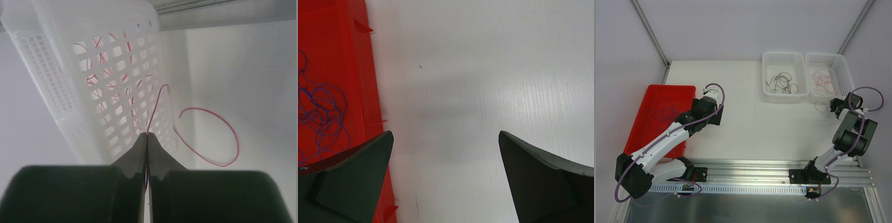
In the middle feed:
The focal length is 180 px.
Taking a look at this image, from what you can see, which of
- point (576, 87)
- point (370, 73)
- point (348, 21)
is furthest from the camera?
point (370, 73)

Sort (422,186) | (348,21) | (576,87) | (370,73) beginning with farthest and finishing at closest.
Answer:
(422,186) > (370,73) > (576,87) > (348,21)

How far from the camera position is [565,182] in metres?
0.066

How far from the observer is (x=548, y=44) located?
25.1 cm

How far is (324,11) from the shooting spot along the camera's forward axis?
30.6 centimetres

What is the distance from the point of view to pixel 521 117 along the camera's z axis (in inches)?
10.44

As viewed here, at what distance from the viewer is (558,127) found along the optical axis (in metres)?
0.257

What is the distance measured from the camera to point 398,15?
0.288 meters

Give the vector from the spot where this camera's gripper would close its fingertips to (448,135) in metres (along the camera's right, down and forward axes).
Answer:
(0.004, 0.016, 0.138)

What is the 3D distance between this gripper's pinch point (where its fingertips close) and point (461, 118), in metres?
0.135

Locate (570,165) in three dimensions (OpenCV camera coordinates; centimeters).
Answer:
(5.4, 2.2, 7.9)

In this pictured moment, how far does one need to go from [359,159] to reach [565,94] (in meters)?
0.269

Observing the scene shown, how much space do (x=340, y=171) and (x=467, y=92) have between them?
0.725 ft

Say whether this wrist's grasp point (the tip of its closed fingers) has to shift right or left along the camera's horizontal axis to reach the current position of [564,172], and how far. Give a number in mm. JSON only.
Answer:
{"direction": "right", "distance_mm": 47}

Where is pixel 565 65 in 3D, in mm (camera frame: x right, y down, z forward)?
(164, -67, 249)

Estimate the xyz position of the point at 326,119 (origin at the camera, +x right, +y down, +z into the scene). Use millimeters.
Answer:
(-214, 10, 320)

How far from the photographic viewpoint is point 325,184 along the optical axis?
0.225ft

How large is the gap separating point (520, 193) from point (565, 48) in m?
0.230

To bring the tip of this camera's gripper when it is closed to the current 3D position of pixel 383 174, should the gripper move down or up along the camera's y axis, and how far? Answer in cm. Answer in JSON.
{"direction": "down", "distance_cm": 2.5}

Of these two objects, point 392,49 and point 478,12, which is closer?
point 478,12

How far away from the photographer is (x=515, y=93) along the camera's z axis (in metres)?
0.264

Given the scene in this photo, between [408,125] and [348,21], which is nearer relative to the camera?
[348,21]

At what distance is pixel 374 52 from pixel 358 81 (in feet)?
0.313

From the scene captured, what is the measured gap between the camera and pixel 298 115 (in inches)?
13.01

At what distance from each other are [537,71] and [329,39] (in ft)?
1.125

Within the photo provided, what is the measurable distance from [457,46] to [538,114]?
0.155 metres

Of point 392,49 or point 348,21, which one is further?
point 392,49
